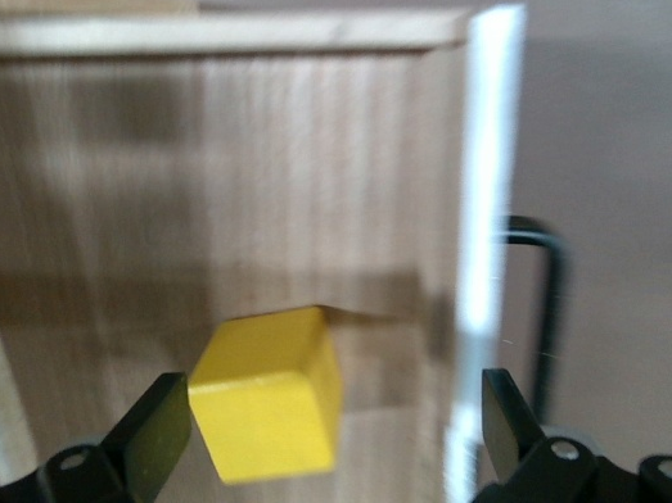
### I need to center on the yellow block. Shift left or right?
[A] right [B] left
[B]

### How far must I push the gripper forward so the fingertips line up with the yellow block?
1.1 cm

